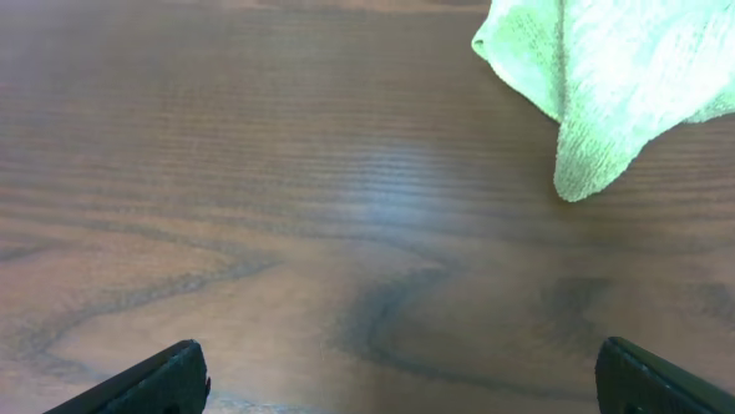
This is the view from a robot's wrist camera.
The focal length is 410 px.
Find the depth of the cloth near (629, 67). approximately 0.184 m
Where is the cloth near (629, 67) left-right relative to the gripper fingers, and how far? right by 0.107 m
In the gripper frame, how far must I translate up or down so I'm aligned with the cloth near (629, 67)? up by 0.059 m
